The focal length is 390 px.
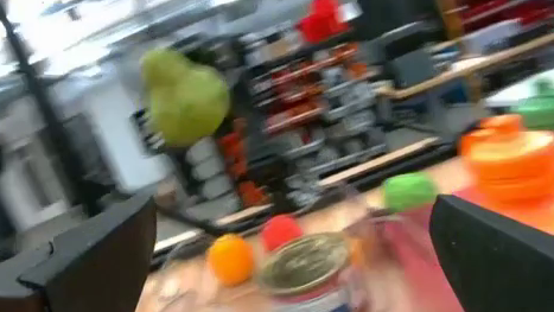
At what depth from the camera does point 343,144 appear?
2.407 metres

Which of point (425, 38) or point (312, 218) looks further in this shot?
point (425, 38)

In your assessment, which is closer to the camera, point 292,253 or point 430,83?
point 292,253

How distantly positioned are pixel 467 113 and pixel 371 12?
1.662 m

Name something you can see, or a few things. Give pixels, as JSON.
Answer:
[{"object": "pear", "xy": [184, 96]}]

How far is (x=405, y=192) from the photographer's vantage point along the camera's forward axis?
527 millimetres

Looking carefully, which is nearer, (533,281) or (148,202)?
(533,281)

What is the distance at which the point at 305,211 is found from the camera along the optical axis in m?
0.763

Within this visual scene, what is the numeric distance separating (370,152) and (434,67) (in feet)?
1.993

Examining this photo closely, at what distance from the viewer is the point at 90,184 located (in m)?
0.738

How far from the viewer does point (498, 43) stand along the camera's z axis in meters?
2.264

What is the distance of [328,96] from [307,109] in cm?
15.5

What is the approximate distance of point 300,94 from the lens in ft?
7.867

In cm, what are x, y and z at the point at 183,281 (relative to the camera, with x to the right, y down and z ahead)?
(-16.6, 22.1, 67.7)

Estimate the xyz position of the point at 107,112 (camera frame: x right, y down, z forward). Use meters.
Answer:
(-2.040, -0.528, 4.503)

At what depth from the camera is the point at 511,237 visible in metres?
0.080

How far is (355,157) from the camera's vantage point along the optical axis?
7.786ft

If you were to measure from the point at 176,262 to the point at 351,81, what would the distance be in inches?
69.21
